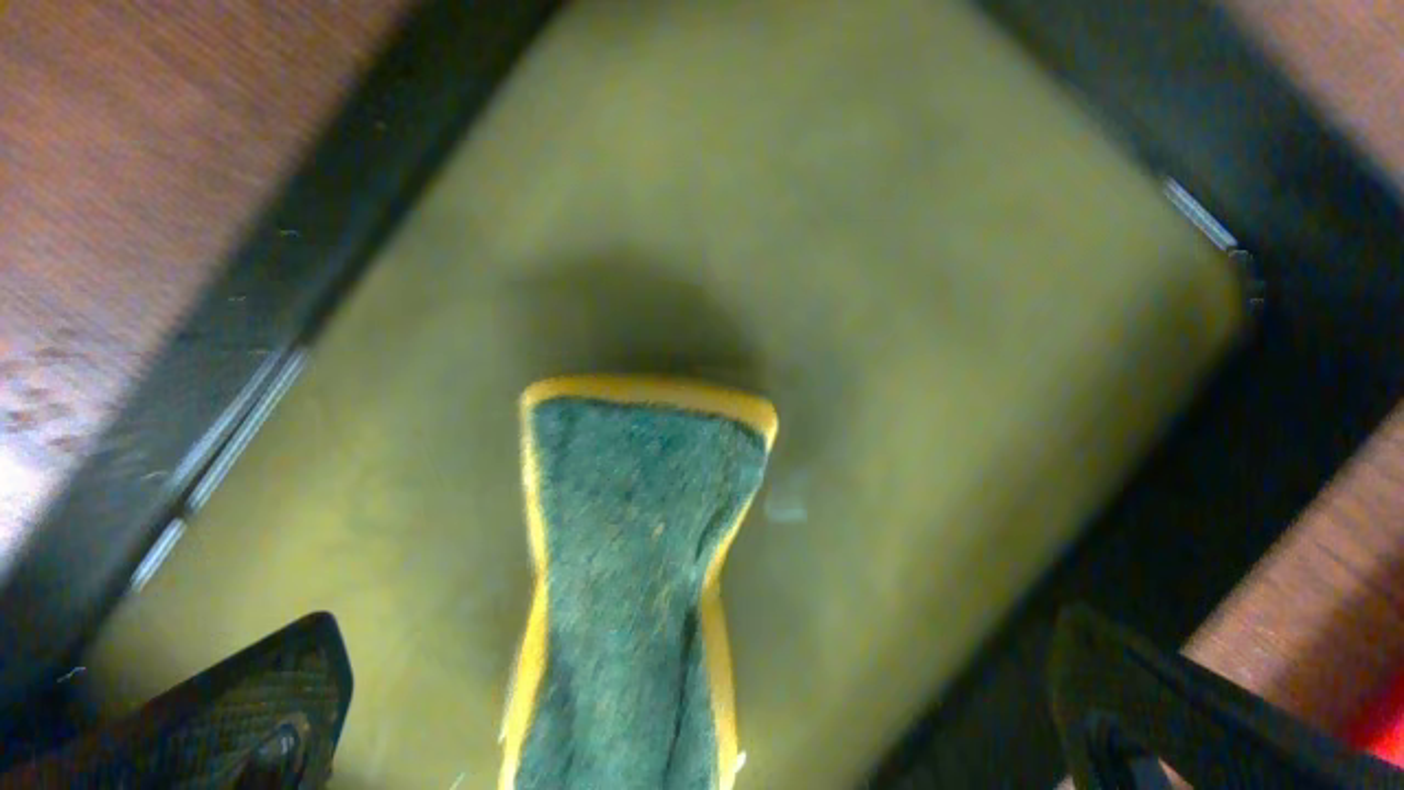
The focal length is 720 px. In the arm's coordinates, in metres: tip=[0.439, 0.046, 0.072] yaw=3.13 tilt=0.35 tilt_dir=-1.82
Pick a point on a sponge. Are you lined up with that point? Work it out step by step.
Sponge: pixel (646, 448)
Going straight down, the gripper lands at: (679, 535)
Error right in the image ≈ -0.007 m
Error up in the image ≈ 0.018 m
Image right, in the arm's axes = (cos(yaw), sin(yaw)) = (cos(3.13), sin(3.13)) = (-1.000, 0.012)
Image up, in the arm's axes = (-sin(yaw), cos(yaw)) = (-0.012, -1.000)
Move = error right × image right + error up × image up = -0.007 × (-1.000, 0.012) + 0.018 × (-0.012, -1.000) = (0.007, -0.018) m
Target = tip + move = (0.439, 0.046) + (0.007, -0.018) = (0.446, 0.028) m
Length of the move = √(0.007² + (-0.018)²) = 0.019 m
Lined up (within 0.02 m)? 0.019 < 0.02, so yes
